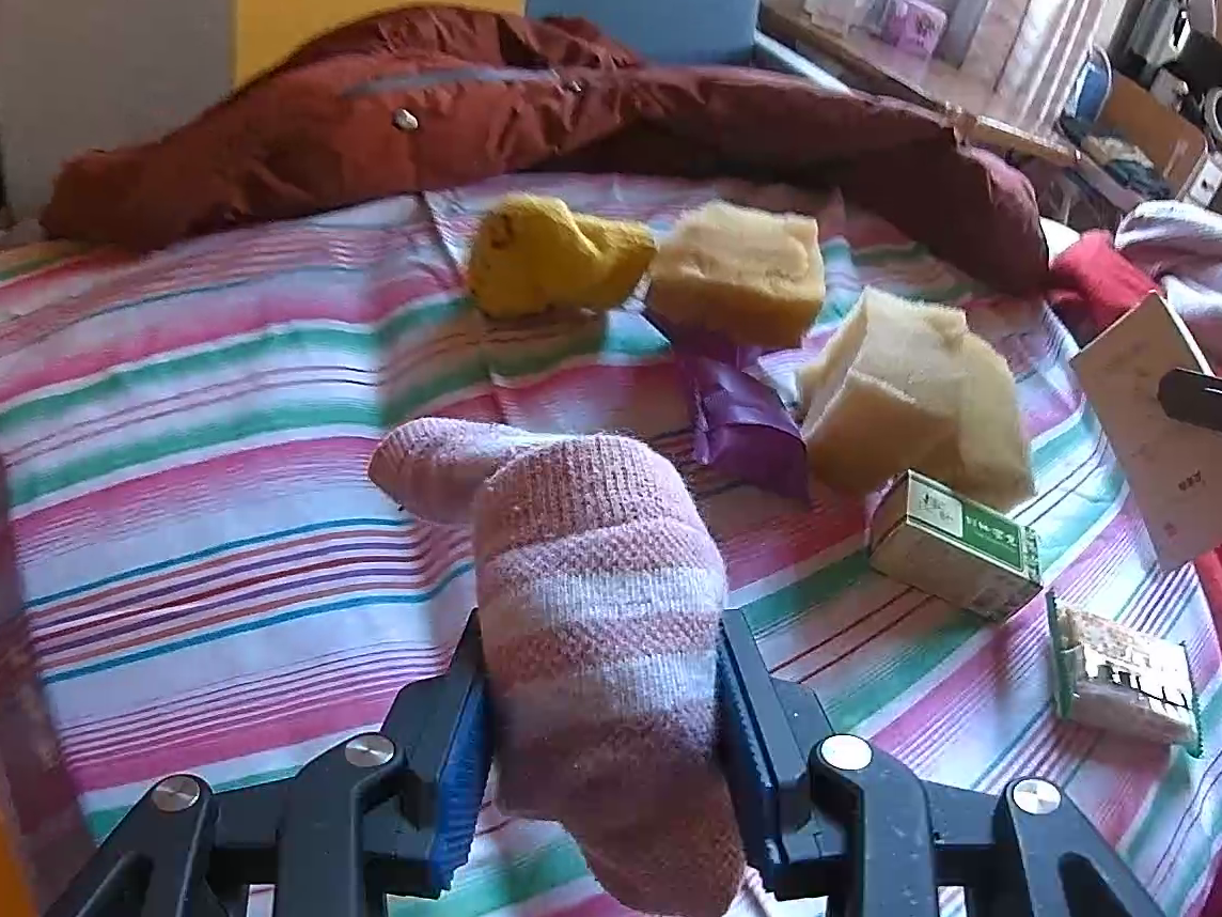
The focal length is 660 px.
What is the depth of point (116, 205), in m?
0.251
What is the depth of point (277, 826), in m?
0.066
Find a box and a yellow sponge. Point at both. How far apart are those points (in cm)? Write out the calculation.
Box: pixel (937, 542), depth ≈ 22.0 cm
Yellow sponge: pixel (735, 272), depth ≈ 25.3 cm
Gap in the image plane ≈ 12.7 cm
Depth gap = 25.3 − 22.0 = 3.3 cm
Total distance = √(gap in the image plane² + depth gap²) = √(12.7² + 3.3²) = 13.1 cm
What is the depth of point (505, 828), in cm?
16.1
